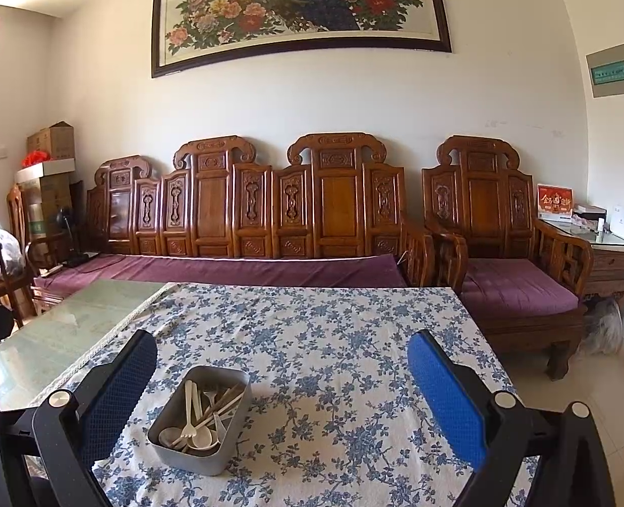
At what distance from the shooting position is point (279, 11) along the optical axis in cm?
139.2

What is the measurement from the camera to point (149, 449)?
38.8cm

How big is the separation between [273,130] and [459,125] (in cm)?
105.7

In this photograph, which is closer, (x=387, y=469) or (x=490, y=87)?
(x=387, y=469)

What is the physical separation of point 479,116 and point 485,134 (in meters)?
0.108

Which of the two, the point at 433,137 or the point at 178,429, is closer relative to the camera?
the point at 178,429

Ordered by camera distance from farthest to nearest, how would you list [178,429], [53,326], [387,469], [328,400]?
[53,326]
[328,400]
[178,429]
[387,469]

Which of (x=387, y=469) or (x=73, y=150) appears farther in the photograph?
(x=73, y=150)

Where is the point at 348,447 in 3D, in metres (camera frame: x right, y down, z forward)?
(0.066, 0.309, 0.426)

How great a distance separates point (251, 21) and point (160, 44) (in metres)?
0.635

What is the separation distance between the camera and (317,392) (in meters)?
0.557

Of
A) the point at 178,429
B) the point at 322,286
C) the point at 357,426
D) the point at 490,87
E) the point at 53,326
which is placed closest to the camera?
the point at 178,429

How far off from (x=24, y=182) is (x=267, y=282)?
1.918 m

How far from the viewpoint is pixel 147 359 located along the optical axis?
0.333 feet

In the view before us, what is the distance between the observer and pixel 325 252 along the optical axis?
164.2 cm

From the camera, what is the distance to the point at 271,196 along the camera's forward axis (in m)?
1.660

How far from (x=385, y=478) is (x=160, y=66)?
2211mm

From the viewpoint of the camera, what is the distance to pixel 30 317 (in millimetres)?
1456

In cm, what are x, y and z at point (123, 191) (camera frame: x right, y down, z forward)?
(-125.2, -41.7, 177.9)

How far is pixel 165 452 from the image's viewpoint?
0.349 meters

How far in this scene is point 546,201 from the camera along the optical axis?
143.8 centimetres

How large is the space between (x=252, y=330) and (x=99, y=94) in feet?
6.989

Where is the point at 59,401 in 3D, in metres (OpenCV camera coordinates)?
(-0.070, 0.043, 0.059)
